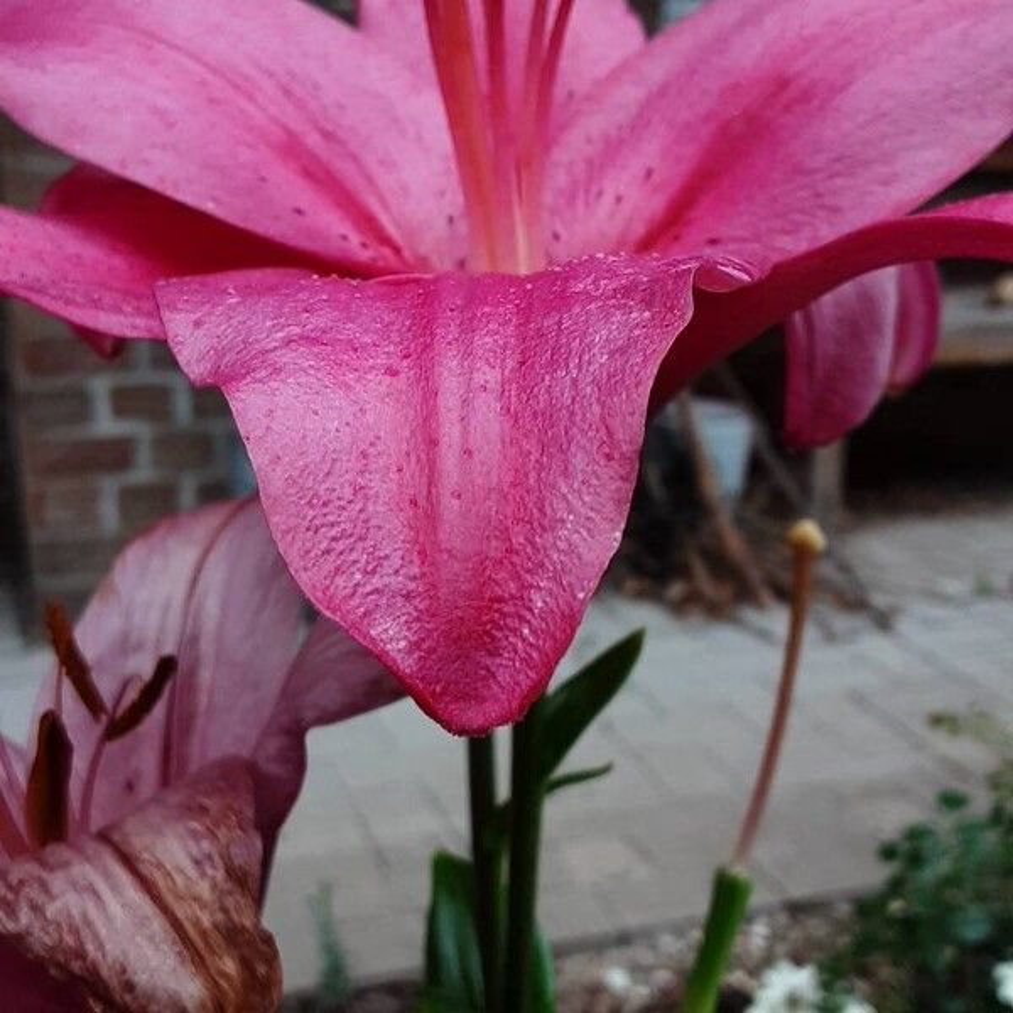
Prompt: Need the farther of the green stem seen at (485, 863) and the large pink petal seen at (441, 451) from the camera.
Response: The green stem

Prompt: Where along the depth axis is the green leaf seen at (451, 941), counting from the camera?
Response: 347 millimetres

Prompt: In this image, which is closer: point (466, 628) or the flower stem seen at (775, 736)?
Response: Point (466, 628)

